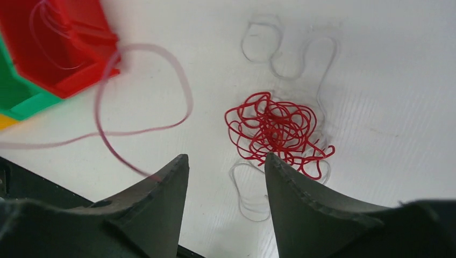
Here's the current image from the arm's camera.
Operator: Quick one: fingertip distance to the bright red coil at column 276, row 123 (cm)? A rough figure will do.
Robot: roughly 16 cm
